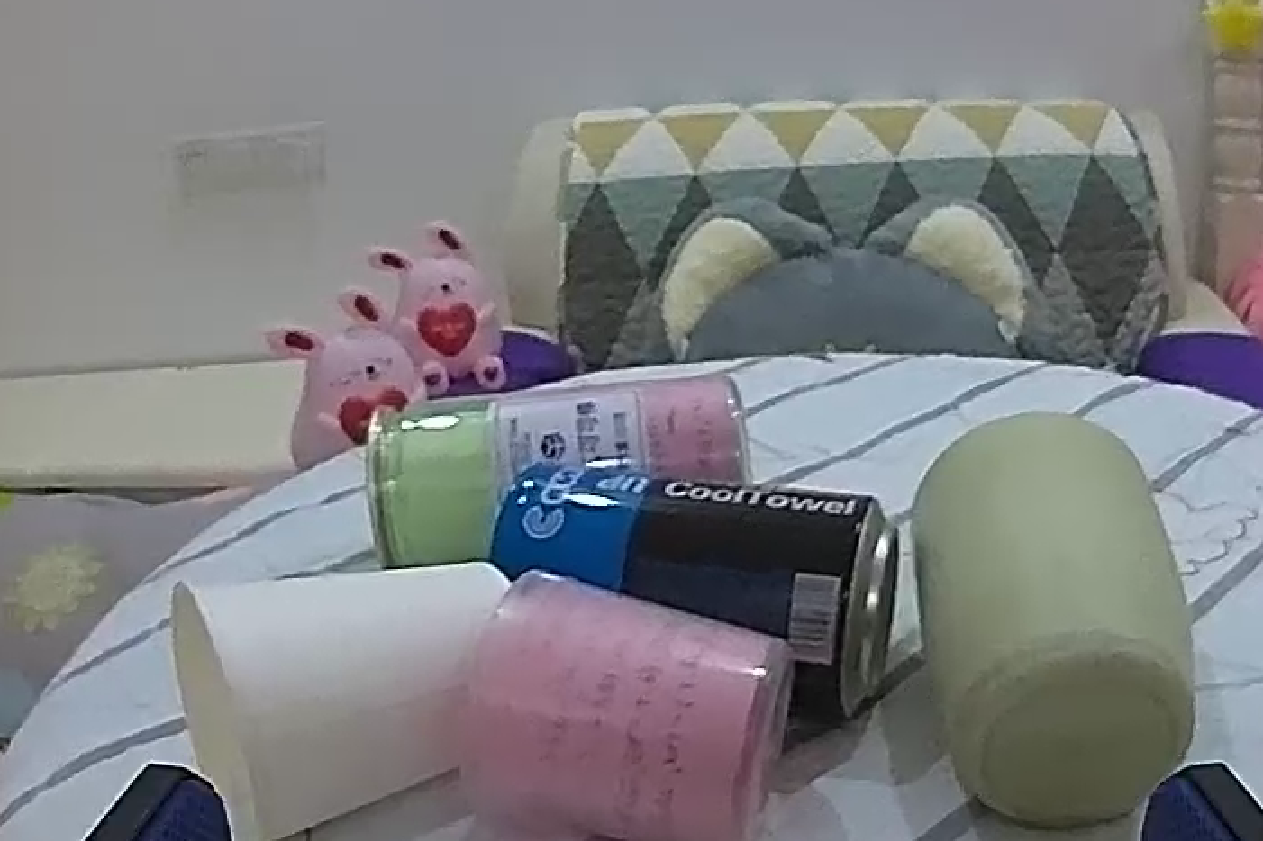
Input: Pushing the white paper cup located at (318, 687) leftward: does that bring it nearer the image centre?
Output: no
Input: Scanning the photo from its left edge to its right, does the centre come after or before the white paper cup?
Output: after
